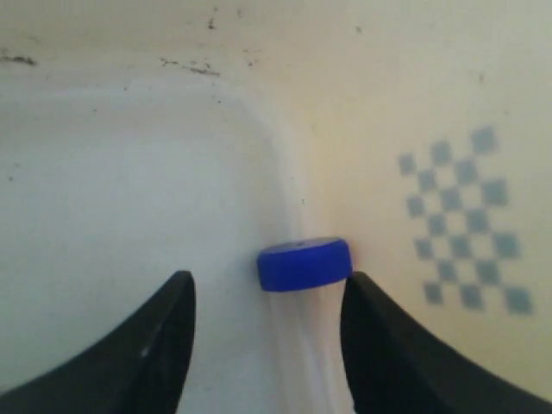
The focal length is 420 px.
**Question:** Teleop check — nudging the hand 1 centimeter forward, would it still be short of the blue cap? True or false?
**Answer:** true

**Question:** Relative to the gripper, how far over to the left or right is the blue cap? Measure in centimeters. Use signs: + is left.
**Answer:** -1.4

